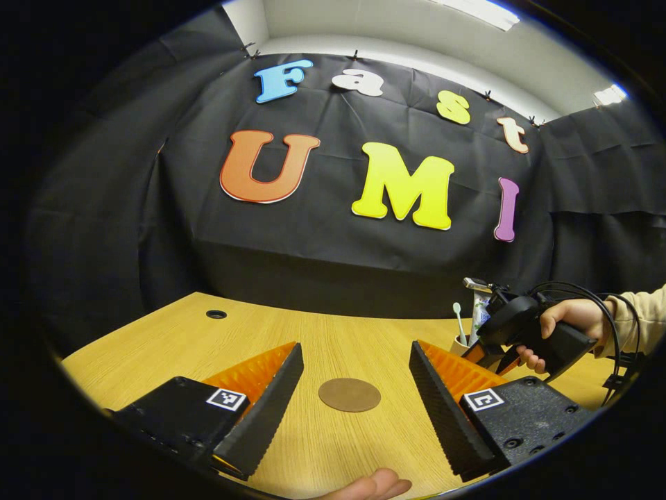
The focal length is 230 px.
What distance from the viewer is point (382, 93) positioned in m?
0.661

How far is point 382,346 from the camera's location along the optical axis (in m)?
0.424

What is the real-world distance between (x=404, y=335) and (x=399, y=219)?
37.7 cm

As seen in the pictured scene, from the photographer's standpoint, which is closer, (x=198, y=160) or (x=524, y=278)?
(x=198, y=160)

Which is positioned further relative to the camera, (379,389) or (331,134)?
(331,134)

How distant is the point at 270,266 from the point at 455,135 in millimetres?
871

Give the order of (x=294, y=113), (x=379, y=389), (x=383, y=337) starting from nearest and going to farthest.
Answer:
1. (x=379, y=389)
2. (x=383, y=337)
3. (x=294, y=113)

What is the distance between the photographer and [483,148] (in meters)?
0.690

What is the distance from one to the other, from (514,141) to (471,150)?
1.137 feet

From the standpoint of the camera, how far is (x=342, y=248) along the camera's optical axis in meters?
0.618

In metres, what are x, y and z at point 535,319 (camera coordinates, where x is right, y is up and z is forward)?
(0.231, -0.092, 0.164)

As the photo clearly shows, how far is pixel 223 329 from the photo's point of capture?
1.266 feet

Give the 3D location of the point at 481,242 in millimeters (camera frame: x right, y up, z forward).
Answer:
(533, 36, 671)

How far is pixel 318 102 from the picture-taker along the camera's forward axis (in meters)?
0.627

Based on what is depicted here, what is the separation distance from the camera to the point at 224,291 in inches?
22.54

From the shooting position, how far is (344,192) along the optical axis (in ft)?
2.048

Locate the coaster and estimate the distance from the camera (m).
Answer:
(349, 394), 0.245 m

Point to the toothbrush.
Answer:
(456, 311)

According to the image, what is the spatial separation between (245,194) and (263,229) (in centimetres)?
12.8
